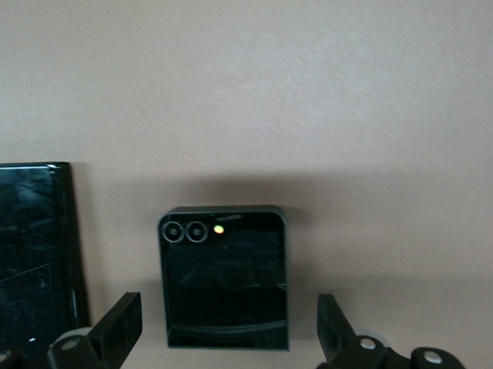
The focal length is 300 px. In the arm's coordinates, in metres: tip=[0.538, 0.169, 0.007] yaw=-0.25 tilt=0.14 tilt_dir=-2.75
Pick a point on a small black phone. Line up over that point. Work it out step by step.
Small black phone: at (223, 277)
Spot straight below the gripper: (230, 300)
Offset right in the image ≈ -0.003 m
Offset up in the image ≈ 0.015 m
Image right, in the arm's axes = (cos(yaw), sin(yaw)) = (cos(-0.25), sin(-0.25)) = (0.969, -0.247)
Image up, in the arm's axes = (-sin(yaw), cos(yaw)) = (0.247, 0.969)
Move = offset right * image right + offset up * image up = -0.003 * (0.969, -0.247) + 0.015 * (0.247, 0.969) = (0.001, 0.015) m
New position = tip + move = (0.538, 0.169) + (0.001, 0.015) = (0.539, 0.184) m
Length of the move = sqrt(0.001^2 + 0.015^2) = 0.015 m
Lined up to begin with (within 0.02 m)? 0.015 < 0.02, so yes
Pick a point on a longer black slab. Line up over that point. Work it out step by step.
Longer black slab: at (35, 254)
Spot straight below the gripper: (230, 300)
Offset right in the image ≈ -0.120 m
Offset up in the image ≈ 0.022 m
Image right, in the arm's axes = (cos(yaw), sin(yaw)) = (cos(-0.25), sin(-0.25)) = (0.969, -0.247)
Image up, in the arm's axes = (-sin(yaw), cos(yaw)) = (0.247, 0.969)
Move = offset right * image right + offset up * image up = -0.120 * (0.969, -0.247) + 0.022 * (0.247, 0.969) = (-0.111, 0.051) m
New position = tip + move = (0.538, 0.169) + (-0.111, 0.051) = (0.427, 0.220) m
Length of the move = sqrt((-0.111)^2 + 0.051^2) = 0.122 m
Lined up to begin with (within 0.02 m)? 0.122 >= 0.02, so no
